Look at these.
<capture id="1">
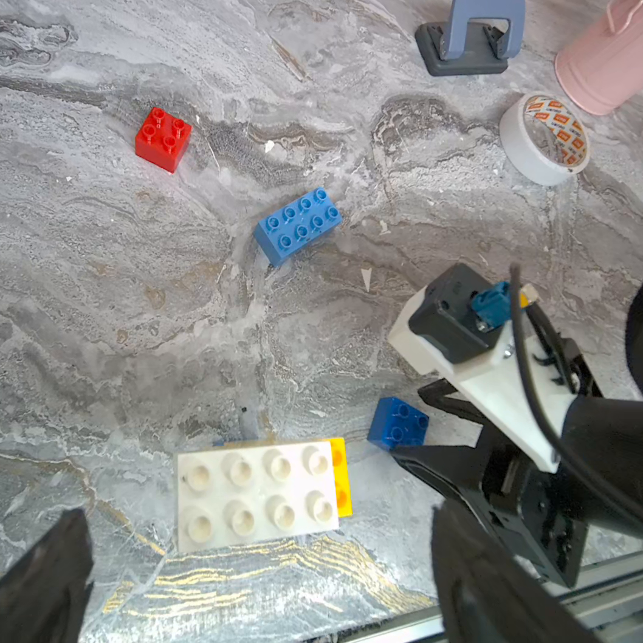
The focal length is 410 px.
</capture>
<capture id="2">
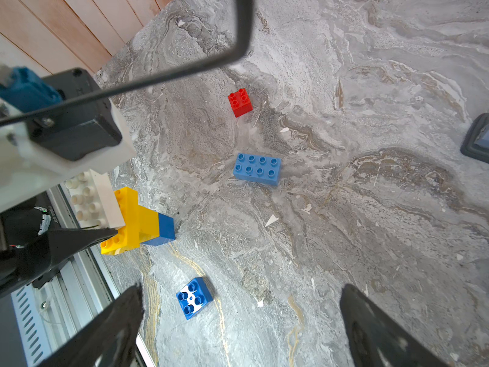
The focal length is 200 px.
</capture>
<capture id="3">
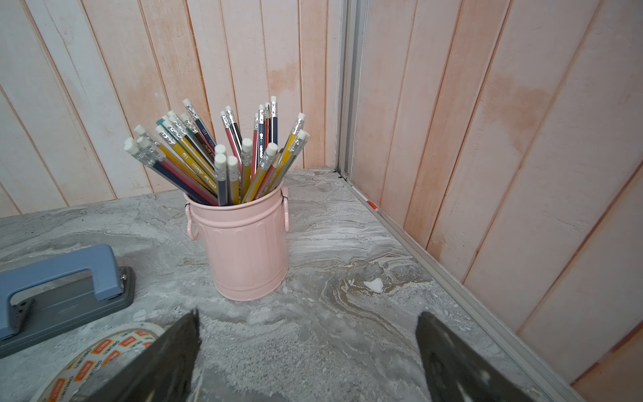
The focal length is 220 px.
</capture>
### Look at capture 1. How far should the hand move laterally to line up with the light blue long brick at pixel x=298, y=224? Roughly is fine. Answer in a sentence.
It's 1 inch to the right.

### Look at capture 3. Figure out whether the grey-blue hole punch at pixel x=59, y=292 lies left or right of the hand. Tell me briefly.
Should be left.

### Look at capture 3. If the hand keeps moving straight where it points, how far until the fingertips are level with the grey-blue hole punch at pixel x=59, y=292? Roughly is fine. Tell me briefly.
Looks like 4 inches.

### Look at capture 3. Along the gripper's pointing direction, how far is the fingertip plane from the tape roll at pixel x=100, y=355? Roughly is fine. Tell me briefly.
Approximately 2 inches.

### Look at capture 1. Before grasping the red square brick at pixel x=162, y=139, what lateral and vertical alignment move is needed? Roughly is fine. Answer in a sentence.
Move the gripper 3 inches to the left and 2 inches up.

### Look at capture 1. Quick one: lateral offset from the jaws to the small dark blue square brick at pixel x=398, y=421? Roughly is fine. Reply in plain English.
Roughly 4 inches to the right for the small dark blue square brick at pixel x=398, y=421.

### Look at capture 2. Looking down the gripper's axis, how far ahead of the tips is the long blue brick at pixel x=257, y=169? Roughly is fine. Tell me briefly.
8 inches or so.

